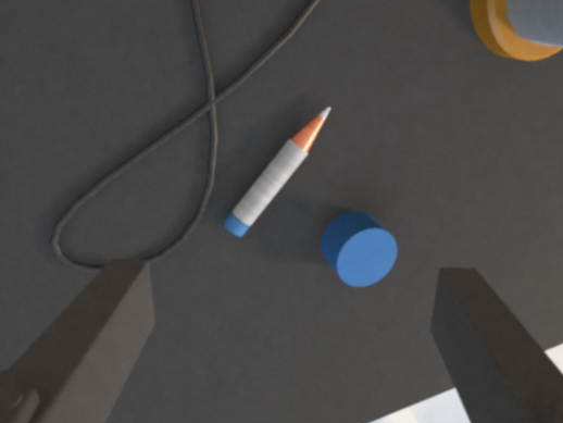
<question>Camera view: the marker at (x=273, y=177) left or right of the gripper?</question>
<answer>Left</answer>
<question>Camera view: the cylinder at (x=359, y=248) left or right of the gripper?</question>
<answer>Right</answer>
<question>Camera view: the spot at (x=357, y=399) left or right of the gripper?</question>
<answer>Right</answer>
<question>Camera view: the spot at (x=352, y=149) left or right of the gripper?</question>
<answer>Right</answer>
